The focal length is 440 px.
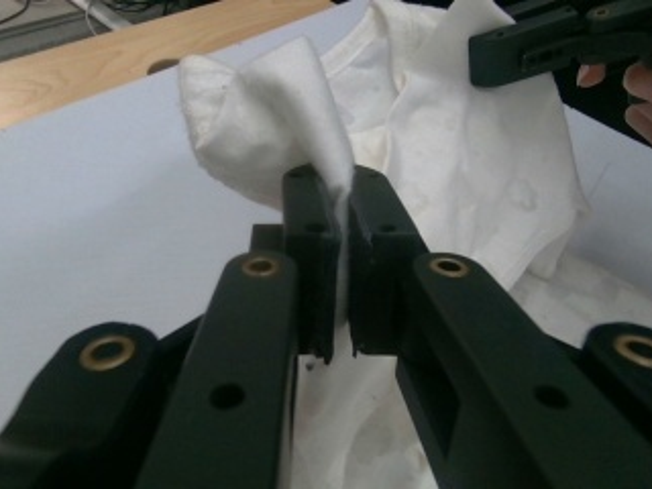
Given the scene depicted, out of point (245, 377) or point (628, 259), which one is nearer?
point (245, 377)

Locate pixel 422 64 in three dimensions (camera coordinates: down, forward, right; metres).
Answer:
(-0.076, 0.189, 0.040)

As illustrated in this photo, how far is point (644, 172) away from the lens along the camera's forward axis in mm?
381

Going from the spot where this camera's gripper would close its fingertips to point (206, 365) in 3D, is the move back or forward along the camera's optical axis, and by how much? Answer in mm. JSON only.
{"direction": "back", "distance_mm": 48}

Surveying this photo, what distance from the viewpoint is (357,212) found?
96 mm

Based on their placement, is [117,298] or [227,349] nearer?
[227,349]

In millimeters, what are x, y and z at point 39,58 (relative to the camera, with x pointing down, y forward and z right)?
(-149, 337, -228)

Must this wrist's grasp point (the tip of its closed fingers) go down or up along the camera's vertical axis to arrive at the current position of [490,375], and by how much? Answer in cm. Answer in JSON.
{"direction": "down", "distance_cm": 2.2}

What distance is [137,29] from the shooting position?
1.292ft

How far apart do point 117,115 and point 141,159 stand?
4.8 cm

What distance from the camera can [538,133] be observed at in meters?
0.202

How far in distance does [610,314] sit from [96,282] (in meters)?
0.284

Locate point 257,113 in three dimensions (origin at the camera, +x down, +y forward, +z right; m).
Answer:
(-0.037, 0.125, -0.020)

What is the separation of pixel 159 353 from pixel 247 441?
25mm

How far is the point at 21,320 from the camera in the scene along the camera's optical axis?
0.187 meters

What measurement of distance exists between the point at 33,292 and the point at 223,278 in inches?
6.60

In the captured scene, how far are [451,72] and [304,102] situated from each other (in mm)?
101

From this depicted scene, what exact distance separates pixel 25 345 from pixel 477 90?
224 millimetres

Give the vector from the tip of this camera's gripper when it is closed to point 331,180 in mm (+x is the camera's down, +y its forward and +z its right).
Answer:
(-12, 8, 3)

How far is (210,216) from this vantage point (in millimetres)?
247

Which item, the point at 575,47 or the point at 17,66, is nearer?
the point at 575,47

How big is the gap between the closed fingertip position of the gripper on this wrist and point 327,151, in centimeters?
2.2

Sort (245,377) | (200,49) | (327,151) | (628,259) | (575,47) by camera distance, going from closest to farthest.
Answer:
(245,377) < (327,151) < (575,47) < (628,259) < (200,49)

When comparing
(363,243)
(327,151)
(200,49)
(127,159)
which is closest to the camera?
(363,243)

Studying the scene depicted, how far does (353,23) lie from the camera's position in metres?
0.448

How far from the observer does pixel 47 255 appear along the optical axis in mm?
209

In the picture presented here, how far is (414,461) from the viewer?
17.1 centimetres
